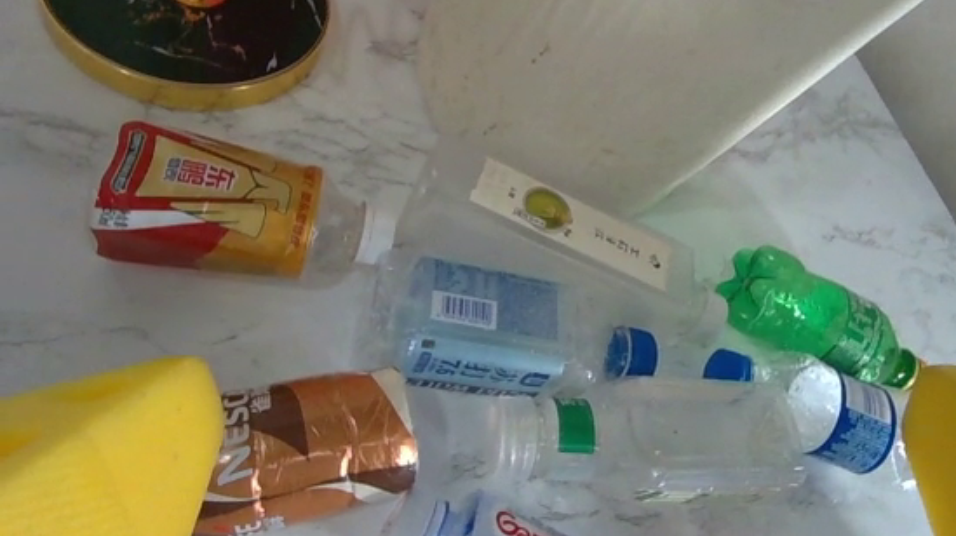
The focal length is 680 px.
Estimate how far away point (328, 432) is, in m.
0.269
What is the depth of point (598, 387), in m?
0.359
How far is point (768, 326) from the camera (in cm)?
44.0
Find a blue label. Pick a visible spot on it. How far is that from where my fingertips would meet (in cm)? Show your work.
Where the fingertips would meet: at (561, 397), depth ~ 9.5 cm
Blue label: at (861, 441), depth ~ 40.4 cm
Ahead = object depth - fingertip depth = 40.4 - 9.5 = 30.9 cm
Right of the fingertips ~ 18.2 cm
Down from the fingertips ~ 12.3 cm
Total distance = sqrt(ahead**2 + right**2 + down**2) = sqrt(30.9**2 + 18.2**2 + 12.3**2) = 37.9 cm
